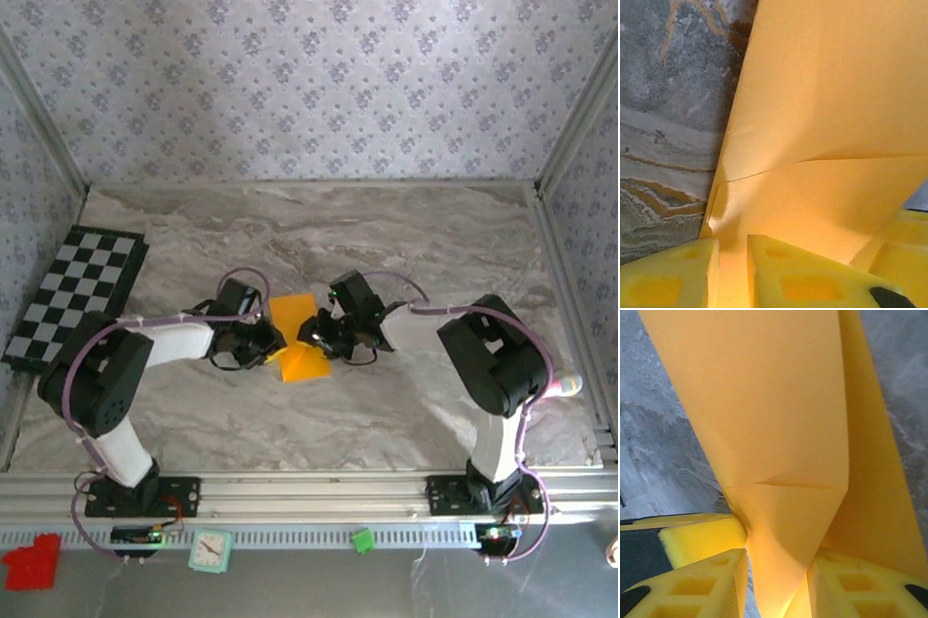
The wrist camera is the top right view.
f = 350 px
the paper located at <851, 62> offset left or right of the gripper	3 cm right.
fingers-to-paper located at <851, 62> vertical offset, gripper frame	5 cm up.
